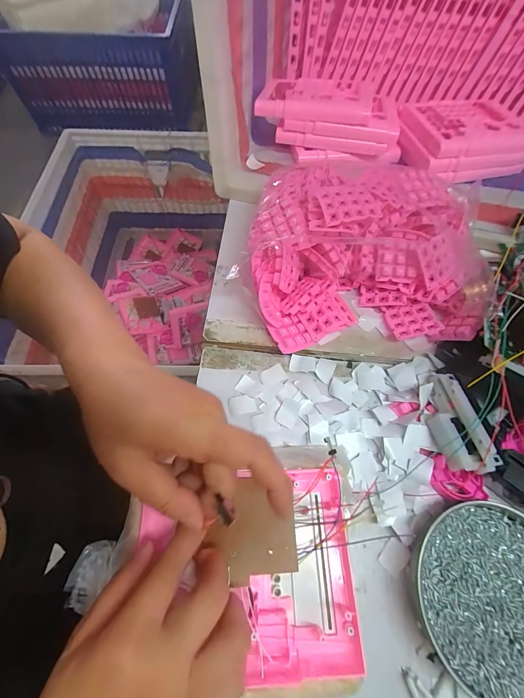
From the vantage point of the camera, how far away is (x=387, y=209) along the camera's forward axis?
1.125ft

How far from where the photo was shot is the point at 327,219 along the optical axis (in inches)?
12.20

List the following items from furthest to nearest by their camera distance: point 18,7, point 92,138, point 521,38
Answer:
point 18,7
point 92,138
point 521,38

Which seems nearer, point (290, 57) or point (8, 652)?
point (8, 652)

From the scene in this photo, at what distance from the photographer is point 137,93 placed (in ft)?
4.797

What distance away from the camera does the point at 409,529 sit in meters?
0.276

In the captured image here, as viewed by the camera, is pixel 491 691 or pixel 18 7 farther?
pixel 18 7

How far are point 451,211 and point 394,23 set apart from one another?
364 mm

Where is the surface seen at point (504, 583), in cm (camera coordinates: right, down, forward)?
(20.6, 20.1, 26.0)

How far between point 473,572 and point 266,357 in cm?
27.2

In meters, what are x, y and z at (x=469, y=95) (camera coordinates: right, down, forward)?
(0.346, -0.424, 0.508)

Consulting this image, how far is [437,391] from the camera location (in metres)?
0.316

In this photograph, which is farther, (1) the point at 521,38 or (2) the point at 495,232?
(1) the point at 521,38

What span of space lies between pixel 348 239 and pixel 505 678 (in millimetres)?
389

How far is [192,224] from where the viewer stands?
1278 mm

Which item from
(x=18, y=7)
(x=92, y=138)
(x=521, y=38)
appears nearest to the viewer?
(x=521, y=38)

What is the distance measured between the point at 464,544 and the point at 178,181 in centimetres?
122.0

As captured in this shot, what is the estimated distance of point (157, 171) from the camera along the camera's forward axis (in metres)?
1.042

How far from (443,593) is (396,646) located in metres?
0.057

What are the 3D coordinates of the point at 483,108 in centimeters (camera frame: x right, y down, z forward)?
(36.2, -39.2, 49.6)

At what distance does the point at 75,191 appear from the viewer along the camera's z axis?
99.8 centimetres

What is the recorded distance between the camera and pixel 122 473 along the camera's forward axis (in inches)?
6.78

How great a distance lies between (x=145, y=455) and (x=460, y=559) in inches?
11.27
